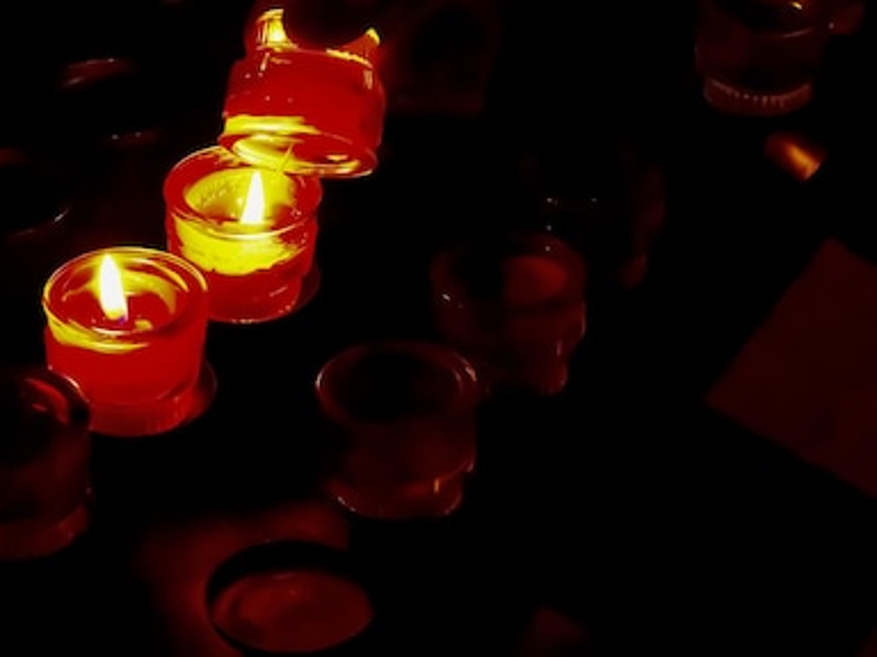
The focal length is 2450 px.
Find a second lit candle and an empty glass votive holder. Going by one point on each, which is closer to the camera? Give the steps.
Second lit candle: pixel (243, 233), depth ≈ 87.4 cm
Empty glass votive holder: pixel (5, 461), depth ≈ 79.2 cm
Compare the depths: 79.2 < 87.4
Answer: empty glass votive holder
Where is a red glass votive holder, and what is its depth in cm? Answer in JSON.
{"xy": [129, 336], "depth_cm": 82.4}
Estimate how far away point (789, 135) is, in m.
1.041
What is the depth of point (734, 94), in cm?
105.0
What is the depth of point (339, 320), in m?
0.923
